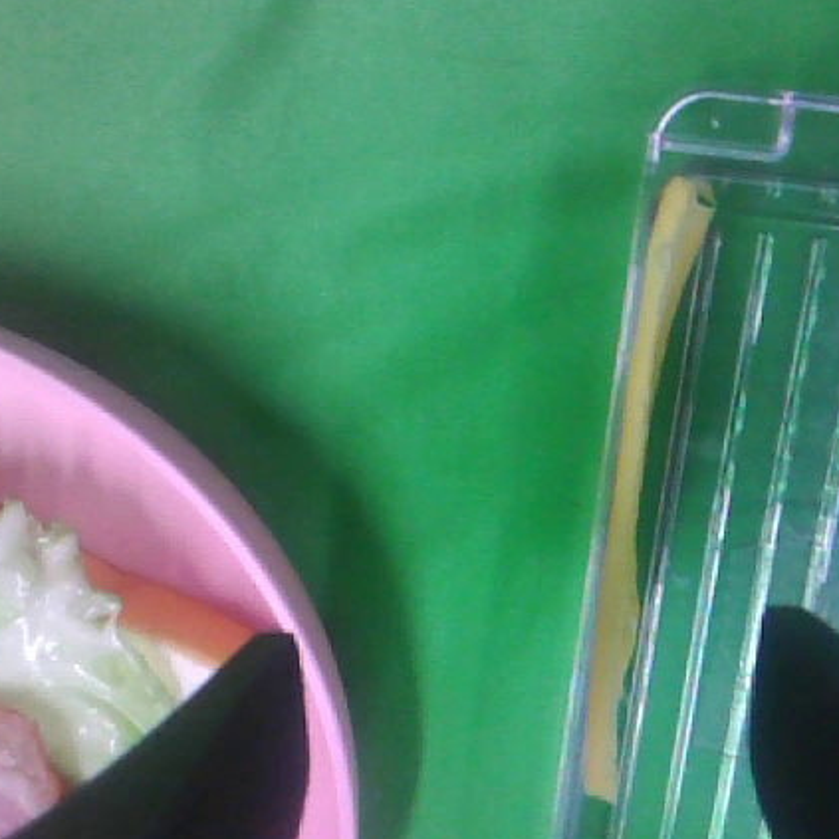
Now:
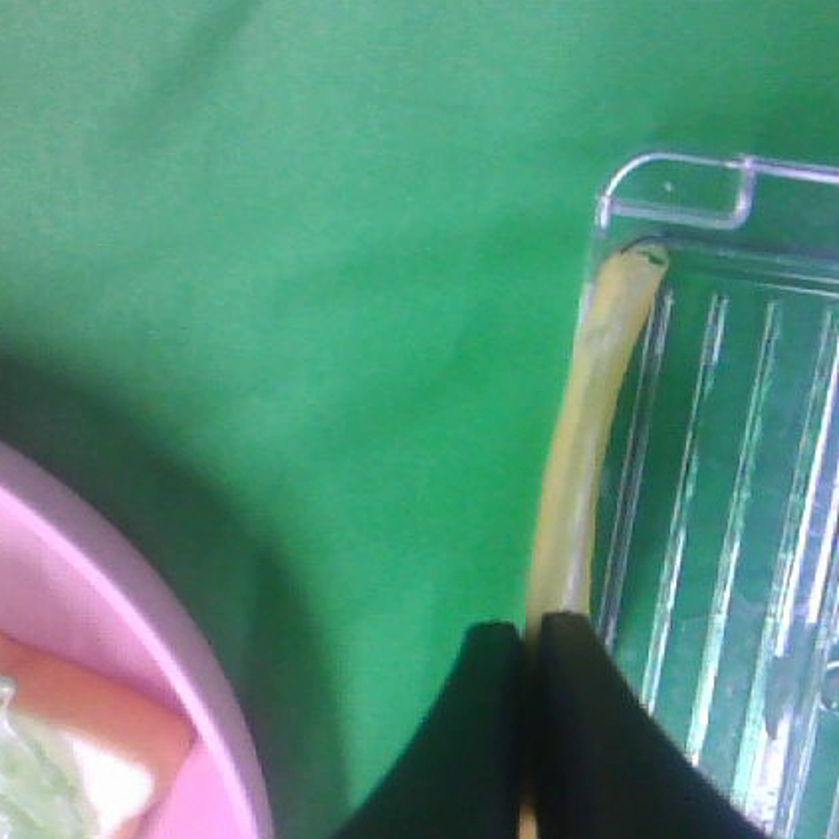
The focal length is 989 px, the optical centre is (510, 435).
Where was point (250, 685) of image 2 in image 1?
[328, 610]
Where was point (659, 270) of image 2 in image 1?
[708, 212]
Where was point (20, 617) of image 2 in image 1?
[120, 545]
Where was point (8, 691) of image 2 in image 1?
[115, 607]
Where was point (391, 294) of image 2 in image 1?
[456, 241]
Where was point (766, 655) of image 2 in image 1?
[814, 582]
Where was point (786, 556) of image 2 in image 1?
[832, 487]
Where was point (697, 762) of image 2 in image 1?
[747, 685]
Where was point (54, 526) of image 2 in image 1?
[157, 451]
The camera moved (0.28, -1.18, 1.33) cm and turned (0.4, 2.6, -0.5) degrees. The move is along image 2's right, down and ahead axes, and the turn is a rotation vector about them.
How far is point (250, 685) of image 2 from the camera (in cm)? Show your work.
Same point in image 1: (328, 610)
Lens distortion: small
Corrected for the turn = (328, 610) rotated by (-0.4, -2.6, 0.5) degrees = (279, 617)
Shift in y = 617 - 685 = -68 px
Pixels from centre = 617 - 435 = 182 px
Depth = (focal length * move down - pixels from centre * move ahead) / shift = (989 * (-1.18) - 182 * 1.33) / (-68) = (-1167.02 - 242.06) / (-68) = -1409.08 / (-68) = 20.7 cm
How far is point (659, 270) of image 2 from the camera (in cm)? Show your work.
Same point in image 1: (708, 212)
Lens distortion: small
Corrected for the turn = (708, 212) rotated by (-0.4, -2.6, 0.5) degrees = (663, 223)
Shift in y = 223 - 270 = -47 px
Pixels from centre = 223 - 435 = -212 px
Depth = (focal length * move down - pixels from centre * move ahead) / shift = (989 * (-1.18) - (-212) * 1.33) / (-47) = (-1167.02 - (-281.96)) / (-47) = -885.06 / (-47) = 18.8 cm
